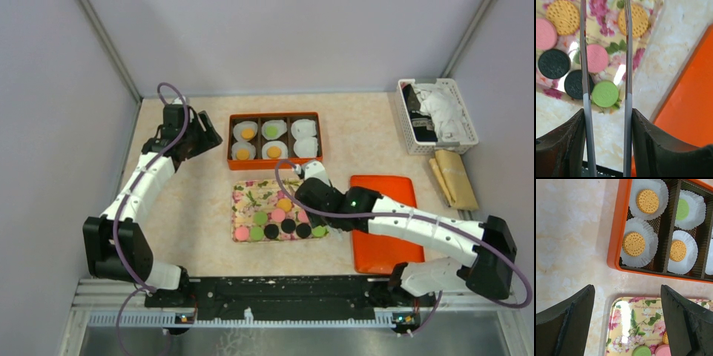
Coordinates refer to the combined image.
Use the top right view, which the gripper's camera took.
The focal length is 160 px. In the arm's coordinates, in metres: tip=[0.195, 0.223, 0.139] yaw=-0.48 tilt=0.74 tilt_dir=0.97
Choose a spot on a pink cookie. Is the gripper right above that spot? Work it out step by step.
Pink cookie: at (597, 58)
Going straight down, the gripper lands at: (602, 92)
Error right in the picture ~ -0.008 m
Error up in the picture ~ 0.054 m
Picture right, in the arm's axes = (cos(yaw), sin(yaw)) = (cos(-0.48), sin(-0.48)) = (0.887, -0.462)
Picture up, in the arm's axes = (-sin(yaw), cos(yaw)) = (0.462, 0.887)
Move = error right * picture right + error up * picture up = -0.008 * (0.887, -0.462) + 0.054 * (0.462, 0.887) = (0.018, 0.052) m
Target = tip + move = (0.195, 0.223) + (0.018, 0.052) = (0.213, 0.275) m
Length of the move = sqrt(0.018**2 + 0.052**2) = 0.055 m
Lined up (within 0.02 m)? 0.055 >= 0.02, so no
